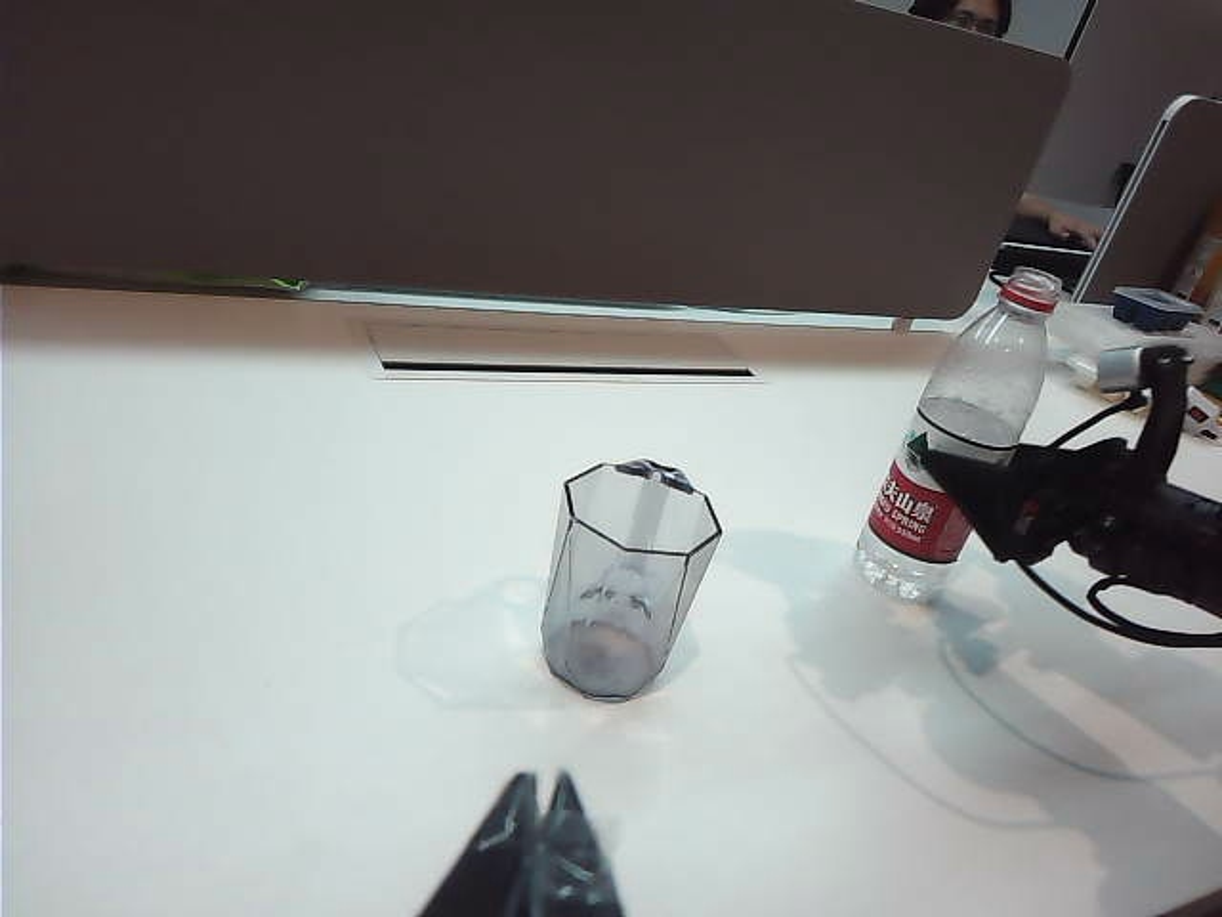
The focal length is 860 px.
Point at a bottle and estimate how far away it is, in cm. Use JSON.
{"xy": [978, 400], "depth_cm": 52.9}
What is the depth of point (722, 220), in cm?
92.9
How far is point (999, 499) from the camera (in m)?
0.51
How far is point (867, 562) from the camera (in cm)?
60.9
